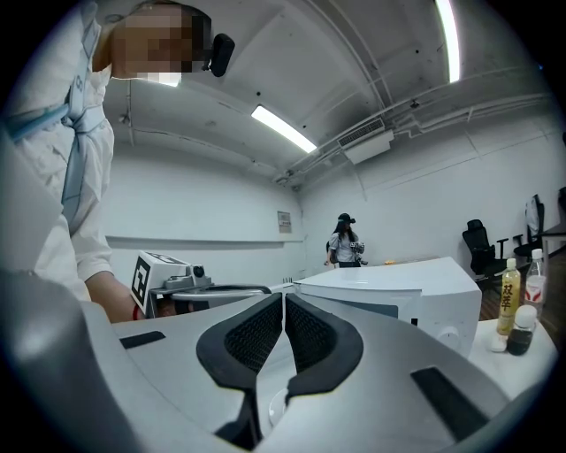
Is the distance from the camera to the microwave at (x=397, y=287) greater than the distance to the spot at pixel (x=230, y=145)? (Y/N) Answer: N
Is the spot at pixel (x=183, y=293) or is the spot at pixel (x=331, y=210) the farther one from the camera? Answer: spot at pixel (x=331, y=210)
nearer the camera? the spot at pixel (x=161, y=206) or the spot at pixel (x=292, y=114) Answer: spot at pixel (x=161, y=206)
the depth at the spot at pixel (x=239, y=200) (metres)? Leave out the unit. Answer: 2.51
